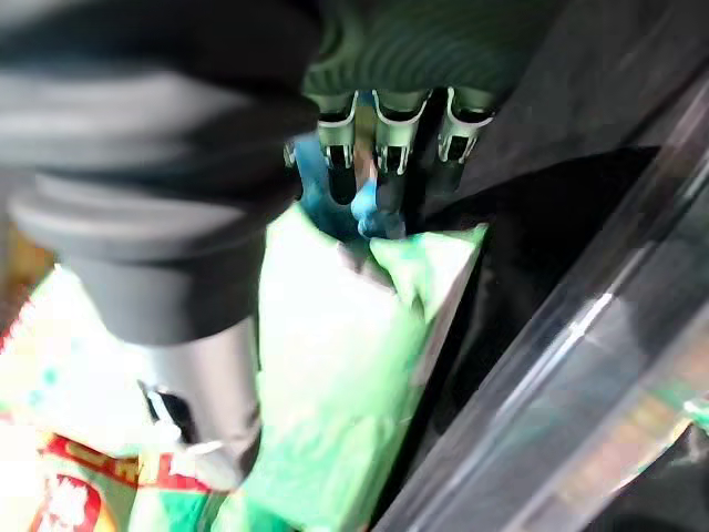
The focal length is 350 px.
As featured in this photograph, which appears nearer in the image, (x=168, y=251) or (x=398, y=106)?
(x=168, y=251)

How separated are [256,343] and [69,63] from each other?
2.24 inches

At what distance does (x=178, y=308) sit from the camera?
0.061 metres

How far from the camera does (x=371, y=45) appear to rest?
6.3cm

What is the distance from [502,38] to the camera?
0.230 ft

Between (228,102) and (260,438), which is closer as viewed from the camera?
(228,102)

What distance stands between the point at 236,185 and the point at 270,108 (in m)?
0.012

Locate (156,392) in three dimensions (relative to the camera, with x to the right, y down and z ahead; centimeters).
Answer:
(-3.7, 2.3, 7.2)

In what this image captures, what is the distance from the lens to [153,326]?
2.47 inches

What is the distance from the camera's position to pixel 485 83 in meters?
0.088

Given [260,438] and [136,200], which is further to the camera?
[260,438]

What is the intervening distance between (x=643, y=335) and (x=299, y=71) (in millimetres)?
175

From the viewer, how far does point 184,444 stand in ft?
0.263

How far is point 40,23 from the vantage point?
34mm

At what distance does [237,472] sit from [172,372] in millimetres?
38

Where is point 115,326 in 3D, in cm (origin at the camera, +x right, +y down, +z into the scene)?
(-4.0, 0.8, 6.4)

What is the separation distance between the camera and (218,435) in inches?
3.17

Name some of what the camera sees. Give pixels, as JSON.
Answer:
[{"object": "green snack bag", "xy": [355, 366]}]
